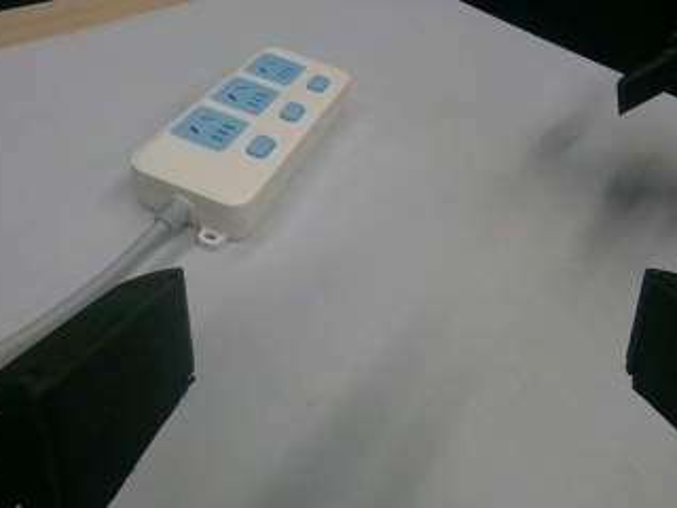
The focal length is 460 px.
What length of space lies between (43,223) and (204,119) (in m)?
0.103

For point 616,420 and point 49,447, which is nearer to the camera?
point 49,447

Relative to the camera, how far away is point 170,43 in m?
0.382

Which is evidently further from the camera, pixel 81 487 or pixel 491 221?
pixel 491 221

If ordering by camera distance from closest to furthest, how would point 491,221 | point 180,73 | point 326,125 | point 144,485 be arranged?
1. point 144,485
2. point 491,221
3. point 326,125
4. point 180,73

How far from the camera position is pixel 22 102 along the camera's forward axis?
0.309 metres

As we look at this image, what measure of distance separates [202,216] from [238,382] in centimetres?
9.2

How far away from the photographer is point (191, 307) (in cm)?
22.8

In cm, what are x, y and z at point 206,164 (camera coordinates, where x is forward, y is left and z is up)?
(25.4, 7.1, 4.9)

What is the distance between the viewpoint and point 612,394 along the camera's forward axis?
228mm

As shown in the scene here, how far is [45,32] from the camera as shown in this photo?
368mm

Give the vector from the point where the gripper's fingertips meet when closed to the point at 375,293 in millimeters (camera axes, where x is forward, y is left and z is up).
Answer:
(137, -4, -14)

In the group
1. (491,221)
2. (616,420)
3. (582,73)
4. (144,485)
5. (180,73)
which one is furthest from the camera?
(582,73)

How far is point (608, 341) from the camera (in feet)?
0.819

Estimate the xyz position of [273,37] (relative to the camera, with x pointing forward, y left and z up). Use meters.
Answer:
(0.416, 0.057, 0.195)

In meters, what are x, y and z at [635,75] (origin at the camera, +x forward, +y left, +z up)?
(0.292, -0.198, 0.119)

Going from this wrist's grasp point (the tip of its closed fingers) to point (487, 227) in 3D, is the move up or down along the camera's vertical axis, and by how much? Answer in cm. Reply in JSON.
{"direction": "up", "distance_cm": 2.5}

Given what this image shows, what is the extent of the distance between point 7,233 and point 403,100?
0.287 m

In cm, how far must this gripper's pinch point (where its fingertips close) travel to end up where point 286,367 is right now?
11.8

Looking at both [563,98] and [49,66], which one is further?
[563,98]

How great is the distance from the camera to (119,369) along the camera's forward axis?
0.070 meters

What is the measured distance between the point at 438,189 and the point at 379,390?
0.513 ft

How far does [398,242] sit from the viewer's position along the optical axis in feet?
0.907

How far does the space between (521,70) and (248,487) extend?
44.4 cm

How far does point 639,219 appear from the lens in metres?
0.327

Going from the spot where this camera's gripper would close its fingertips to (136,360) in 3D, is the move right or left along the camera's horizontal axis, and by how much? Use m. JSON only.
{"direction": "left", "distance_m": 0.048}

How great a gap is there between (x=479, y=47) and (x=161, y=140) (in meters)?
0.357
